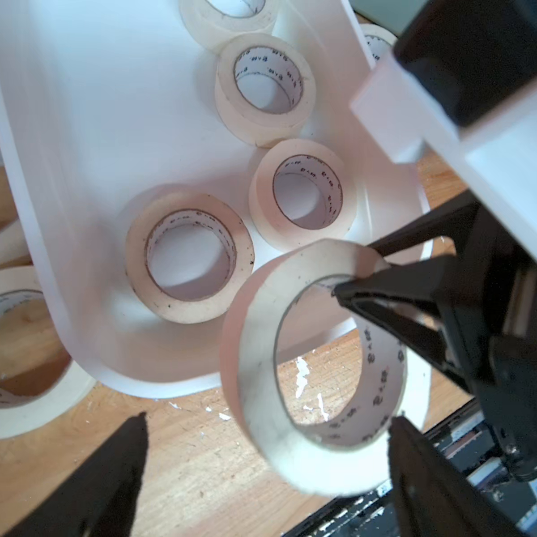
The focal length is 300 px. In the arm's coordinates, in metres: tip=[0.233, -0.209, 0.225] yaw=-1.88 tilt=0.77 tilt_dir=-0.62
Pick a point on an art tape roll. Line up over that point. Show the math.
Art tape roll: at (256, 54)
Going straight down, the gripper lands at: (237, 406)
Error right in the picture ≈ 0.042 m
Error up in the picture ≈ 0.325 m
Picture right, in the arm's axes = (cos(yaw), sin(yaw)) = (cos(-1.88), sin(-1.88)) = (-0.304, -0.953)
Picture up, in the arm's axes = (-sin(yaw), cos(yaw)) = (0.953, -0.304)
Move = error right * picture right + error up * picture up = 0.042 * (-0.304, -0.953) + 0.325 * (0.953, -0.304) = (0.297, -0.139) m
Goal = tip + move = (0.233, -0.209) + (0.297, -0.139) = (0.530, -0.348) m
Length of the move = sqrt(0.297^2 + (-0.139)^2) = 0.328 m
Lined up before moving (within 0.02 m)? 0.328 >= 0.02, so no
